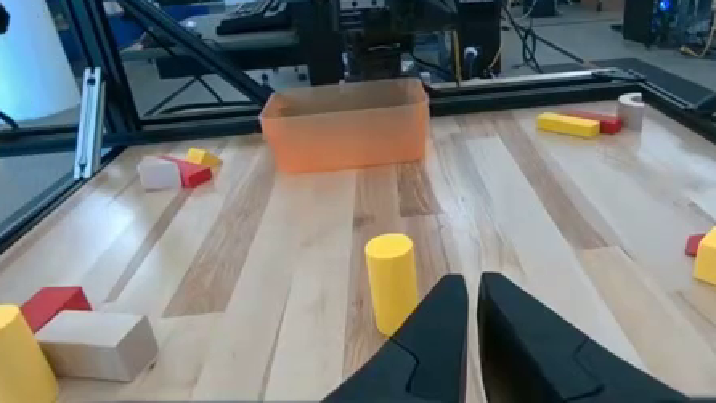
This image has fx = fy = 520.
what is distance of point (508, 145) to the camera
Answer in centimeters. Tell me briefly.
Point (508, 145) has a depth from the camera of 60.3 centimeters.
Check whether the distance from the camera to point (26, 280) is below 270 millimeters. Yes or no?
No.
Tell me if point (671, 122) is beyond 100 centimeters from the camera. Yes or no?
No.
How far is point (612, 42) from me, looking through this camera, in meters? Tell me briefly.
Point (612, 42) is at a depth of 4.759 meters.
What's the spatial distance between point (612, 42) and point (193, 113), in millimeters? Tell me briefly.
The real-world distance between point (612, 42) and point (193, 113) is approximately 4981 millimeters.
